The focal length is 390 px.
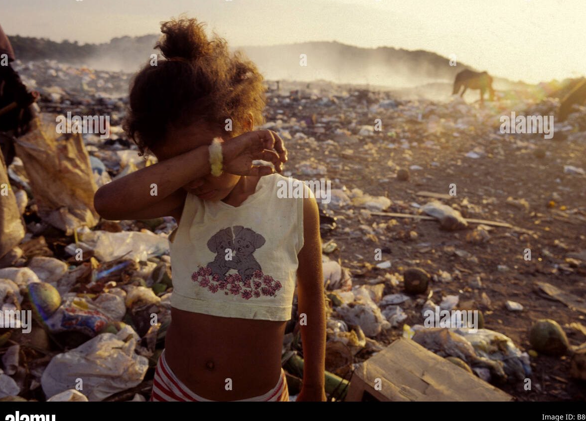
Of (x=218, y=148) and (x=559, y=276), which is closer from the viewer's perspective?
(x=218, y=148)

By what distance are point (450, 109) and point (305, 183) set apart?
11.1m

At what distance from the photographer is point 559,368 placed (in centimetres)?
247

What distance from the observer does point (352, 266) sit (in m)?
3.61

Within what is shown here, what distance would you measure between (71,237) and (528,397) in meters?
3.49

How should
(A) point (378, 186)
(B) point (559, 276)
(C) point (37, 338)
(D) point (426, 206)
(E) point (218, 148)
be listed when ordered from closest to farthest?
(E) point (218, 148) → (C) point (37, 338) → (B) point (559, 276) → (D) point (426, 206) → (A) point (378, 186)

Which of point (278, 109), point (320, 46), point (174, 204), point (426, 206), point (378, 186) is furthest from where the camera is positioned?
point (320, 46)

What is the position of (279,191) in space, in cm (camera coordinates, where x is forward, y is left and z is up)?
(120, 4, 6)

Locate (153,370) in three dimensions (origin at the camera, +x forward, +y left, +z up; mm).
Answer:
(2049, 724, -835)

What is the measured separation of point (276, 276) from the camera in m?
1.14

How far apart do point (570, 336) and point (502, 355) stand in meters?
0.79

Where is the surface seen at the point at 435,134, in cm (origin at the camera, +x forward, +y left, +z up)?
(875, -323, 172)

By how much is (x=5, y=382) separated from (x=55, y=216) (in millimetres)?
1740

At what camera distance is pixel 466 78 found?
13629 millimetres

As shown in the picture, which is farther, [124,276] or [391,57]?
[391,57]

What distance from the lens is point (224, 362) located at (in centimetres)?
115

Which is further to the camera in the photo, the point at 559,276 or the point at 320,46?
the point at 320,46

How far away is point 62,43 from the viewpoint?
23.1 meters

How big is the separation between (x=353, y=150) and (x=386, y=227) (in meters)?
3.37

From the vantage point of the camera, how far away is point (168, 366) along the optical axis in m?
1.20

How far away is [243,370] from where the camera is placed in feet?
3.81

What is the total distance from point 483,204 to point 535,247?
1.26m

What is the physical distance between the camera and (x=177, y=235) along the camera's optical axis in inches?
46.3
